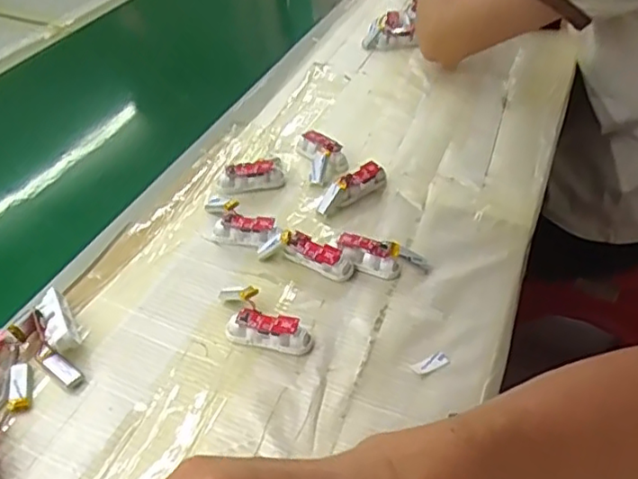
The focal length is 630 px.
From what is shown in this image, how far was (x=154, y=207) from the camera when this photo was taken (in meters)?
0.565

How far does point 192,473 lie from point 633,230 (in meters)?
0.771

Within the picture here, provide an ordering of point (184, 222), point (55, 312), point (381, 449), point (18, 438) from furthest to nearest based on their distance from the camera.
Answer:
point (184, 222)
point (55, 312)
point (18, 438)
point (381, 449)

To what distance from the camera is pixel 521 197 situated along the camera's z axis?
580 mm

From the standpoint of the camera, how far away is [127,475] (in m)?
0.379

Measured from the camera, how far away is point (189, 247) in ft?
1.738

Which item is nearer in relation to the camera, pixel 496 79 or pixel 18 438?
pixel 18 438

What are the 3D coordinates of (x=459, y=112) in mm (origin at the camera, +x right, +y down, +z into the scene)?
(150, -136, 674)

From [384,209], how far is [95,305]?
25.6cm

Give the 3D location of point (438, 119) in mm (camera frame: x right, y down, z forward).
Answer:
(126, -126, 662)

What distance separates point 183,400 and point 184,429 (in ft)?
0.072

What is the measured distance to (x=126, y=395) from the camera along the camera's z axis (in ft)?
1.372

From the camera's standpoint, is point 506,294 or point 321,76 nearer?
point 506,294

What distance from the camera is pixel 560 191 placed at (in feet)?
2.744

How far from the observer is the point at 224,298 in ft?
1.571

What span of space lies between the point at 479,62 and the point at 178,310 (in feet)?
1.597

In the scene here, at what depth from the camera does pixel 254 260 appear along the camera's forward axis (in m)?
0.514

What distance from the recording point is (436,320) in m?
0.467

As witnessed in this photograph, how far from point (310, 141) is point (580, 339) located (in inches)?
30.00

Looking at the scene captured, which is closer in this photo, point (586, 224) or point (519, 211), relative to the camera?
point (519, 211)

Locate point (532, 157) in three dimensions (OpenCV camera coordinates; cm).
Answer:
(21.3, -8.2, 62.9)

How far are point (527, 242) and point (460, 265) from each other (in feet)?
0.230

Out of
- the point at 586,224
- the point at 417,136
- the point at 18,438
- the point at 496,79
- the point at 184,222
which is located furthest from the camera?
the point at 586,224
